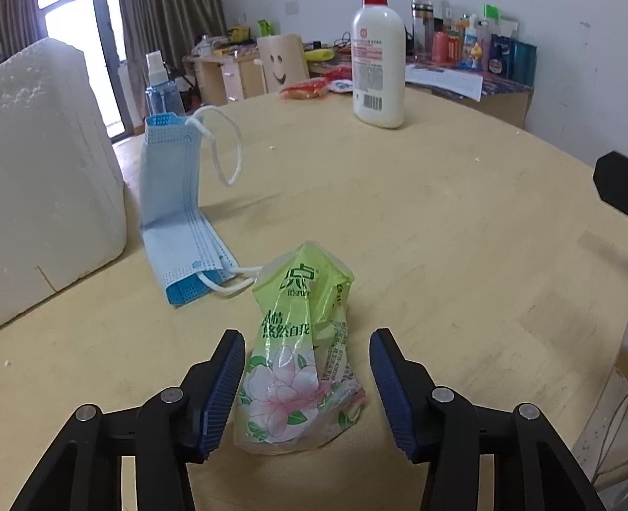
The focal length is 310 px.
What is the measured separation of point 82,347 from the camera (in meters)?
0.14

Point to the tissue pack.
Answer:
[299,358]

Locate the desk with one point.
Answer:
(453, 234)

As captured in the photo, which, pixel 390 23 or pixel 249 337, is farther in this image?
pixel 390 23

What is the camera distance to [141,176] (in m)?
0.17

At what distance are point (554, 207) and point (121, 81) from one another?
3839 mm

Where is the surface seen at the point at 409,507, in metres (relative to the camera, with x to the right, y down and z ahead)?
(0.035, 0.091, 0.078)

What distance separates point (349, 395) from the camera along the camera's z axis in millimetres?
99

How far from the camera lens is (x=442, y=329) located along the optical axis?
0.14 meters

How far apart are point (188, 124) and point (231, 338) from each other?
12.1cm

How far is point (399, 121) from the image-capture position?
0.32 metres

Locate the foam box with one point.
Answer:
(11, 189)

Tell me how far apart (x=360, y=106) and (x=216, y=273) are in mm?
277

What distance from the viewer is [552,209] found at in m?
0.20

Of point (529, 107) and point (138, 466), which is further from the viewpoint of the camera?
point (529, 107)

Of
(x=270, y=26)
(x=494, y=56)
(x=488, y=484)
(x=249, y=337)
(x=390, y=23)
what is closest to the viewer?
(x=488, y=484)

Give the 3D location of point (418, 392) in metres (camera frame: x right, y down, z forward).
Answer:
(0.029, 0.038, 0.076)

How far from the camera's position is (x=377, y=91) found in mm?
297

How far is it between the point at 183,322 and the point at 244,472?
0.276 feet

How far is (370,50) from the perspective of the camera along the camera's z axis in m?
0.27
